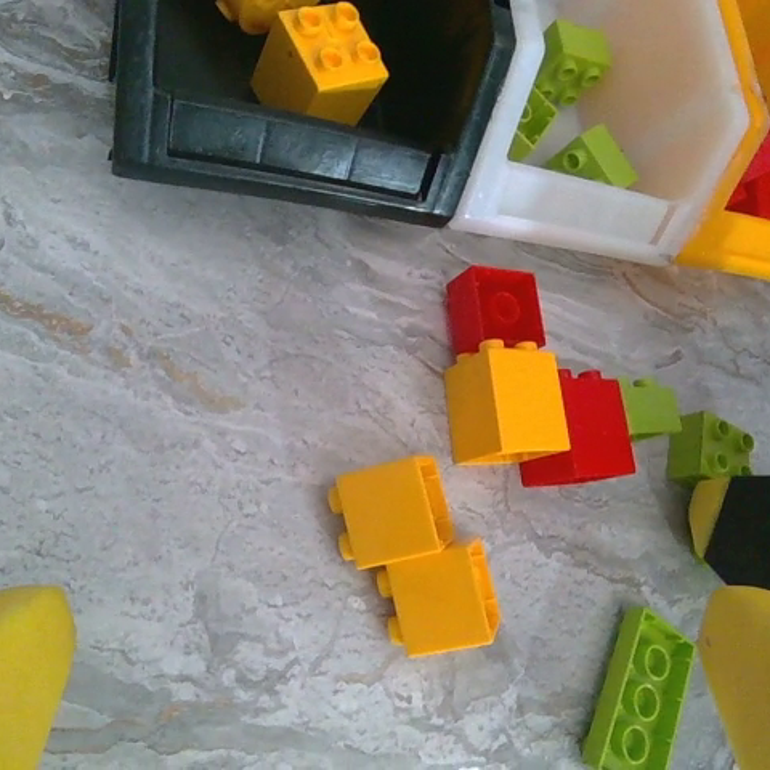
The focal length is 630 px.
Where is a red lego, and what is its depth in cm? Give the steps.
Position in the image: (599, 456)
Opposite edges: (564, 369), (579, 482)
Size in the image = √((579 - 564)² + (482 - 369)²) = 114 px
Real size ≈ 4.5 cm
Depth = focal length · real size / size in the image = 630 · 4.5 / 114 = 24.9 cm
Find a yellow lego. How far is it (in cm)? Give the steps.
Position in the image: (321, 68)
Opposite edges: (265, 44), (387, 72)
Size in the image = √((387 - 265)² + (72 - 44)²) = 125 px
Real size ≈ 4.5 cm
Depth = focal length · real size / size in the image = 630 · 4.5 / 125 = 22.7 cm
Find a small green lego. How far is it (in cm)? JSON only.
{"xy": [637, 713], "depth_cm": 23.6}
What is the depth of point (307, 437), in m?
0.223
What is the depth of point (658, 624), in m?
0.253
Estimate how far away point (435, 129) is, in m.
0.233
